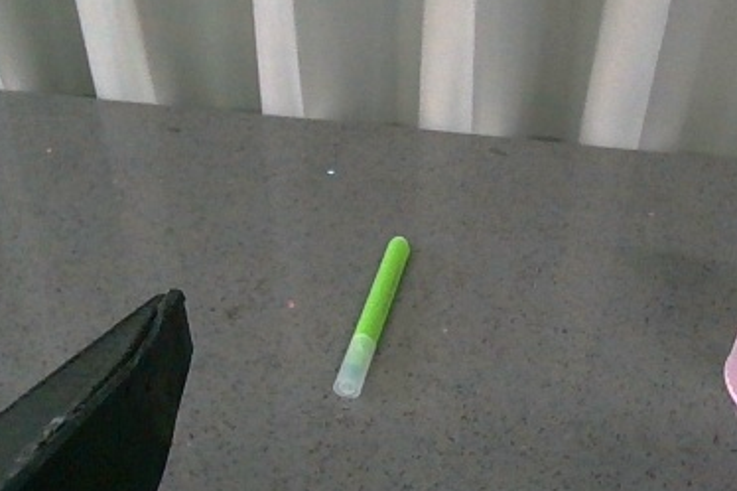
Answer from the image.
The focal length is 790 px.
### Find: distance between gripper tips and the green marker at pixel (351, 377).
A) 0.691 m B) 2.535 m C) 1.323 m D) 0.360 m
D

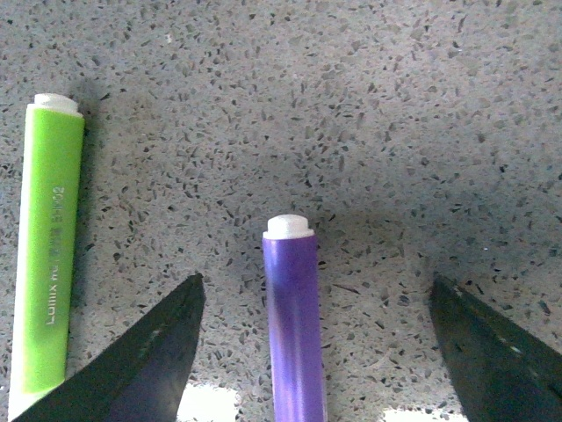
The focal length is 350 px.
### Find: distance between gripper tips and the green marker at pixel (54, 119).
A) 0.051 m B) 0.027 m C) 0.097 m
C

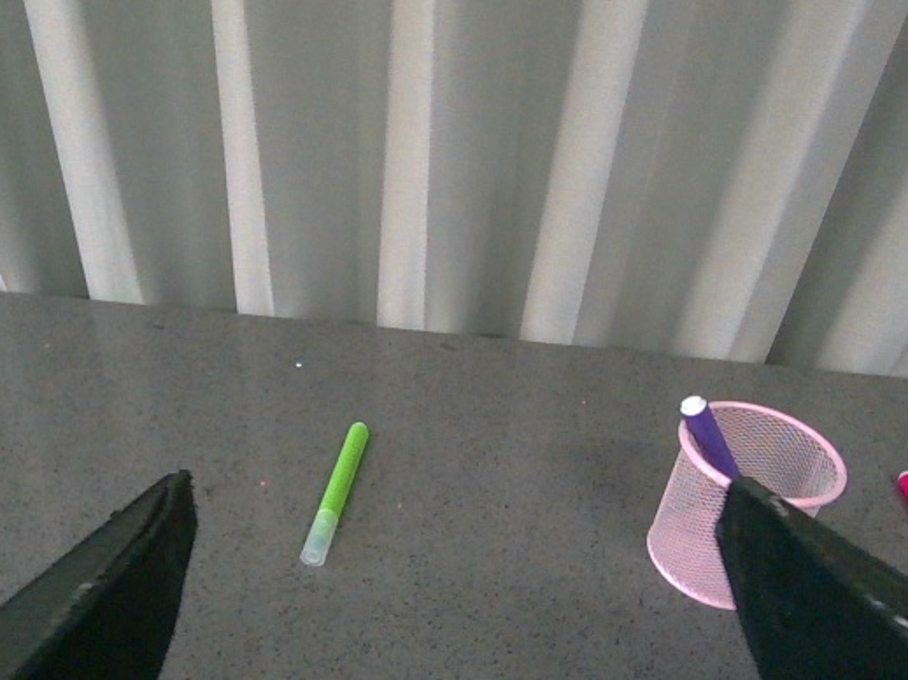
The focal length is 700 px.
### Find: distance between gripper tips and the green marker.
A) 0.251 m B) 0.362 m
B

